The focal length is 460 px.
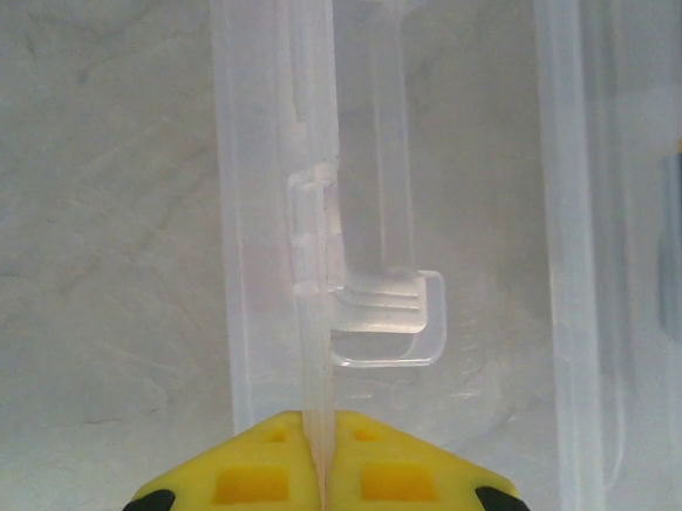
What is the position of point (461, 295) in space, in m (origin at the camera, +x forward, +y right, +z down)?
(0.243, 0.062, 0.021)

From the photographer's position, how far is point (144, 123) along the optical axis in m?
0.262

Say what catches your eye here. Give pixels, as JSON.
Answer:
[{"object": "little clear clip", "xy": [388, 322]}]

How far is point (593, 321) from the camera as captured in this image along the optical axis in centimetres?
23.6

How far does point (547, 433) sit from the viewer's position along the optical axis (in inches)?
9.33

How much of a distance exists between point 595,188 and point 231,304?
201 millimetres

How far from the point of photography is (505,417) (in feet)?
0.785

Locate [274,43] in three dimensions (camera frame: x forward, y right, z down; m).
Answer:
(0.252, -0.036, -0.116)

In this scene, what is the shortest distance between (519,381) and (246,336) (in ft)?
0.482

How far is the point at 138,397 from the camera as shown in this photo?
260mm

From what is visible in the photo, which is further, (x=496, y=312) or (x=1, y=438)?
(x=1, y=438)

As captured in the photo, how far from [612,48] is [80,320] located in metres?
0.326

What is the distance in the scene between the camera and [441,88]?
0.245 metres

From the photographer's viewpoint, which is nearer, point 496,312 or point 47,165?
point 496,312

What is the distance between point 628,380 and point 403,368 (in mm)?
114

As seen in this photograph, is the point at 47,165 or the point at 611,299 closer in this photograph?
the point at 611,299

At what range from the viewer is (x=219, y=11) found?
25.8cm

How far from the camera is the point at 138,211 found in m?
0.261
